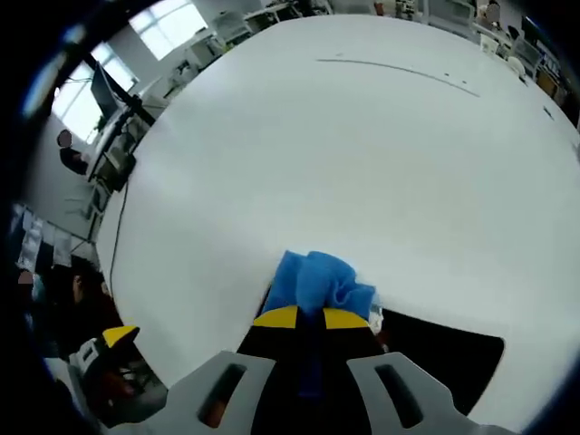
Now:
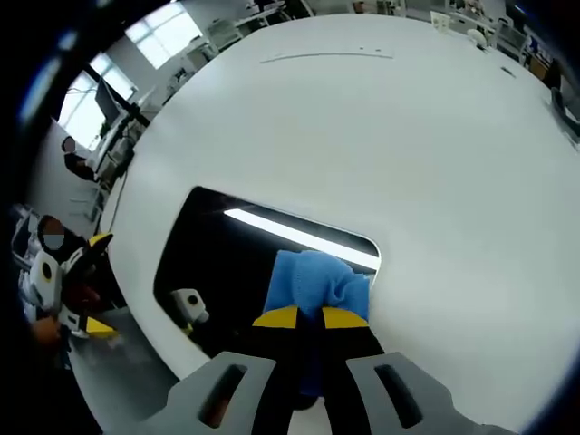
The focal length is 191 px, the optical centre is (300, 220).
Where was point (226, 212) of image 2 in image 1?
hidden
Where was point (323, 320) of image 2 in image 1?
on the gripper
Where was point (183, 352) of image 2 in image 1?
out of view
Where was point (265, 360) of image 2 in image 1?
on the gripper
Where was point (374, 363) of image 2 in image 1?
on the gripper
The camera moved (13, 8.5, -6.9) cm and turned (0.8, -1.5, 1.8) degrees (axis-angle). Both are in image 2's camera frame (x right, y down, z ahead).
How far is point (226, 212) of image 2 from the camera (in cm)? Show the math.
Same point in image 1: hidden, so can't triangulate
Depth by eye ≈ 18.3 cm
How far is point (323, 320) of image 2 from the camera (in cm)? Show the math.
Same point in image 1: it moves with the camera, so can't triangulate
Depth by eye ≈ 9.0 cm
